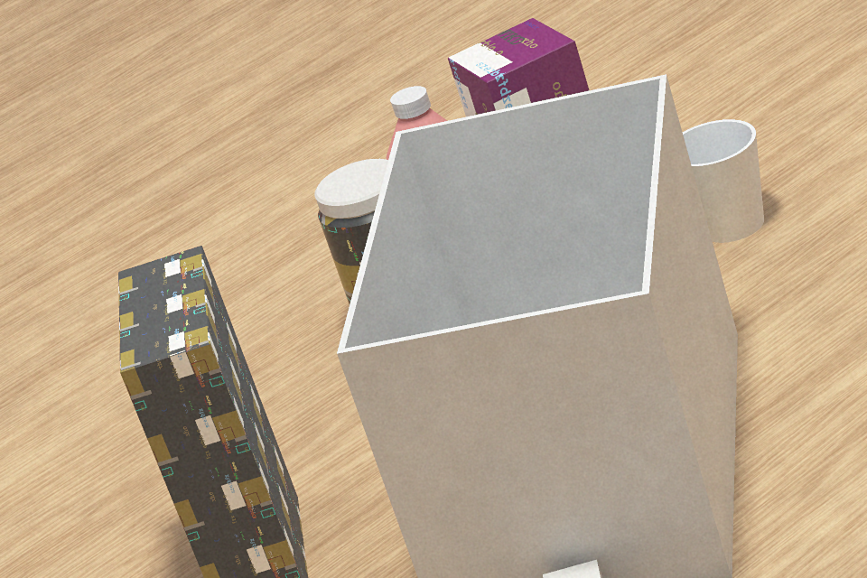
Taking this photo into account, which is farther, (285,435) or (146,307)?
(285,435)

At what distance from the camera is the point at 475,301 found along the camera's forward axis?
1955 millimetres

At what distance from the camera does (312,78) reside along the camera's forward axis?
259.2cm

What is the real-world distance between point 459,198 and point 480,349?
304 mm

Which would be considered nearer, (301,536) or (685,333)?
(685,333)

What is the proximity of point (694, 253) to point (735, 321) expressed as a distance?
167 mm

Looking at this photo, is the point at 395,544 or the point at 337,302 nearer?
the point at 395,544

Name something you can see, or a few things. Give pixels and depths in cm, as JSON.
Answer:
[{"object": "cup", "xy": [727, 177], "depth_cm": 203.5}]

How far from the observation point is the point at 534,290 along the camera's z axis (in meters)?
1.945

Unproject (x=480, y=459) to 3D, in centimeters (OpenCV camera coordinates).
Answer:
(3.0, 10.8, 166.8)

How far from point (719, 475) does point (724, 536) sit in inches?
1.82

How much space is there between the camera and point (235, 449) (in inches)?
68.45

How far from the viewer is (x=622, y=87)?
1.851 metres

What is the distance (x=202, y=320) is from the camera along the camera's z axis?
1.731 meters

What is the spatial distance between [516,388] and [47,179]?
3.401 feet

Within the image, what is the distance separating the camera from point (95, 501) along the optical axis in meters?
2.010

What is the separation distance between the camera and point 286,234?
2.311 m

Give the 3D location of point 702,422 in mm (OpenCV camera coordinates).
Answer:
(174, 86, 1699)
